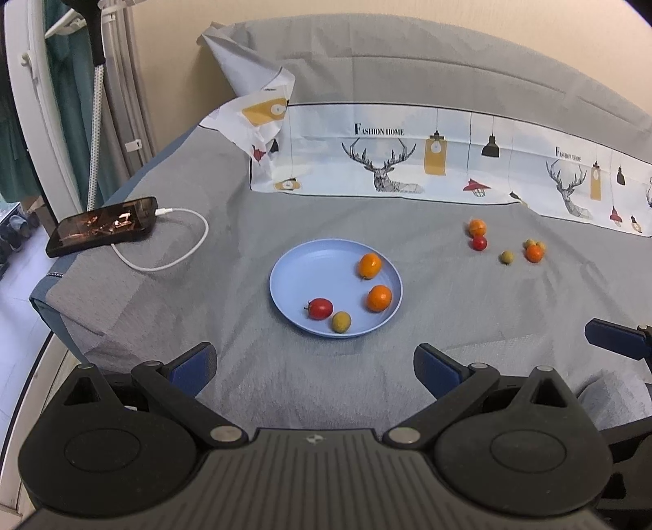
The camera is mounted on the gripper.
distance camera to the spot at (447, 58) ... 57.0 cm
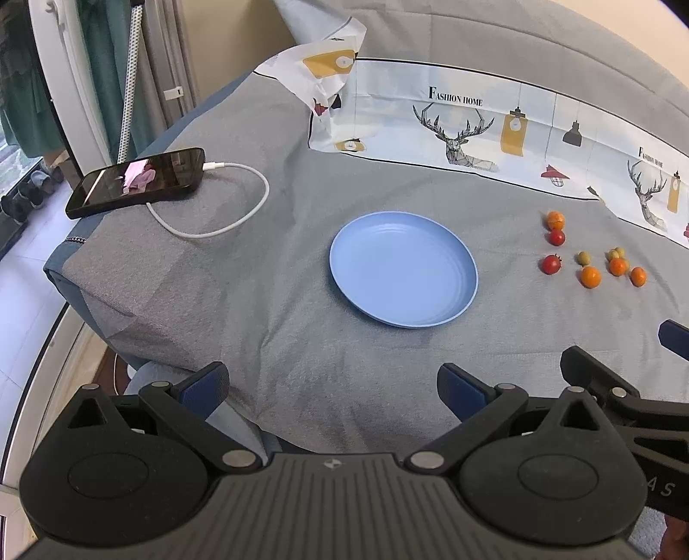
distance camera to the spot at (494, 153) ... 63.0 cm
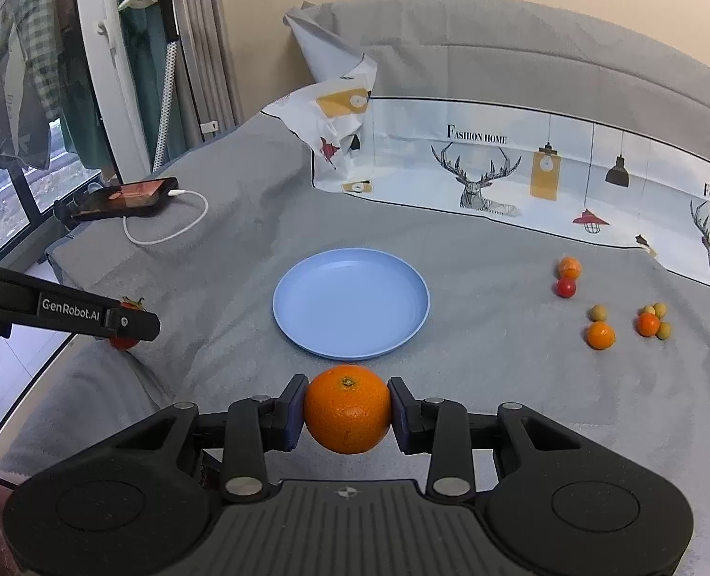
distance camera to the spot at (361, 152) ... 76.6 cm
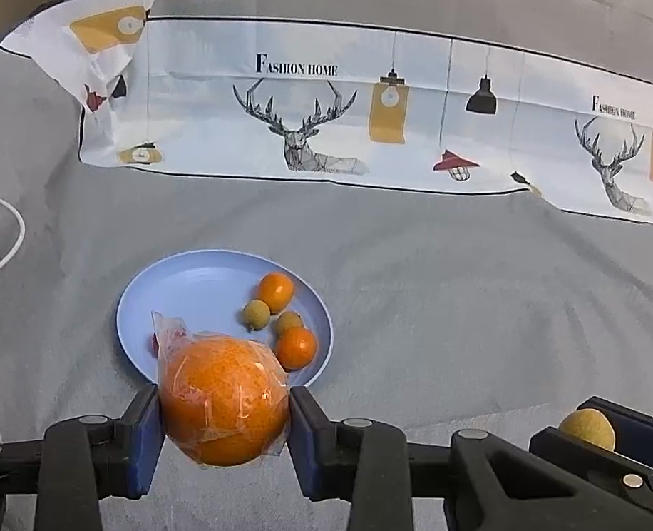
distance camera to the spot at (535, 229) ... 74.2 cm
